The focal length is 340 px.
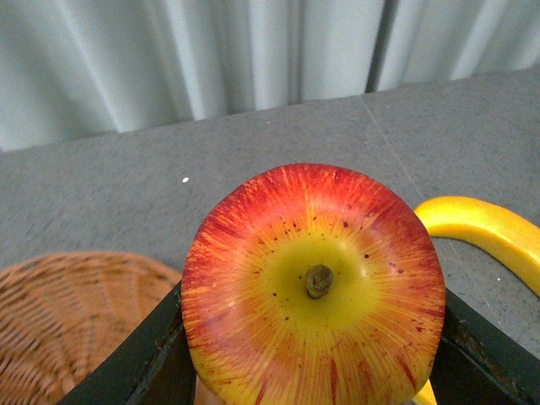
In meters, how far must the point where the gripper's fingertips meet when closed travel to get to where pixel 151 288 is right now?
0.170

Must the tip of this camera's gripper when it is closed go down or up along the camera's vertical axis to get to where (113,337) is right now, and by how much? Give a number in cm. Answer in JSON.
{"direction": "down", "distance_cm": 8.0}

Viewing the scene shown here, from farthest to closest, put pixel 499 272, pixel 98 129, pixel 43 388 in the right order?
pixel 98 129 > pixel 499 272 > pixel 43 388

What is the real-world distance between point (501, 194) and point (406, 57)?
22.6 centimetres

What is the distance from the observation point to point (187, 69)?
398 mm

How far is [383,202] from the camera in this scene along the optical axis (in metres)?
0.081

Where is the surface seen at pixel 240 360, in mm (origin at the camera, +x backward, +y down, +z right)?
(-69, 31, -6)

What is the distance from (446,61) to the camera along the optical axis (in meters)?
0.489

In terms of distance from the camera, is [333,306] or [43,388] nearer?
[333,306]

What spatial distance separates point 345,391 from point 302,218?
37mm

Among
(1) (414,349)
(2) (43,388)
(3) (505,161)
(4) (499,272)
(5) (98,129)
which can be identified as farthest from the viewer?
(5) (98,129)

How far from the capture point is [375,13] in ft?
1.270

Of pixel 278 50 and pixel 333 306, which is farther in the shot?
pixel 278 50

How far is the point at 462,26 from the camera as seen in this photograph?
17.63 inches

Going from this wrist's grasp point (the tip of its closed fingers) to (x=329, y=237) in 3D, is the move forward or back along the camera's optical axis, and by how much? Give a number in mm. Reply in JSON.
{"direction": "back", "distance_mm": 24}

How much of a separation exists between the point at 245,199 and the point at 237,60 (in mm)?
396

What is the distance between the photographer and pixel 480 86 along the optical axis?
489 millimetres

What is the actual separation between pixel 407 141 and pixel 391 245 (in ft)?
1.253

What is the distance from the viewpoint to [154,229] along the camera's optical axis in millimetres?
336

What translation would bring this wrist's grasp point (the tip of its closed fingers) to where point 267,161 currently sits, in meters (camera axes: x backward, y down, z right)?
(-0.298, -0.076, -0.011)

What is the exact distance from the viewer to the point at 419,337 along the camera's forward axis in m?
0.071

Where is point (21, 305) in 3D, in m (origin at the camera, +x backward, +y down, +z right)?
(-0.243, 0.071, -0.181)

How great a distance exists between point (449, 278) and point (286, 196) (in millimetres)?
284

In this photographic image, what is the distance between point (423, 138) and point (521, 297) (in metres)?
0.211

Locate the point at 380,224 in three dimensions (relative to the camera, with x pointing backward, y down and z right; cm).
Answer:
(-7.8, 0.4, 2.6)

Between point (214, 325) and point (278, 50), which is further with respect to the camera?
point (278, 50)

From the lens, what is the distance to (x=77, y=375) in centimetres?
24.5
